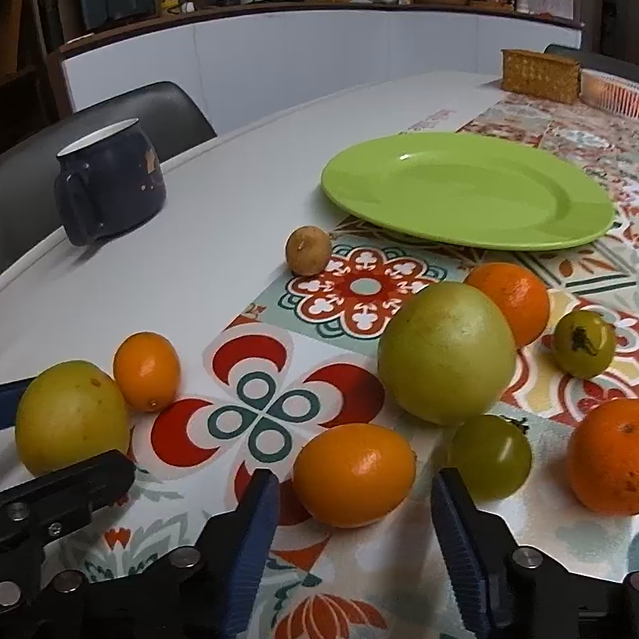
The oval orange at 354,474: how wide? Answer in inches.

1.4 inches

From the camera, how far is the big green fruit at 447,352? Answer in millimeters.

125 millimeters

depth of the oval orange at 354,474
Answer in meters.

0.112 meters

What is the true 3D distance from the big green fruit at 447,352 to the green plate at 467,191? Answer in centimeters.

21.4 centimeters

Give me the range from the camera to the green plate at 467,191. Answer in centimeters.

28.7 centimeters

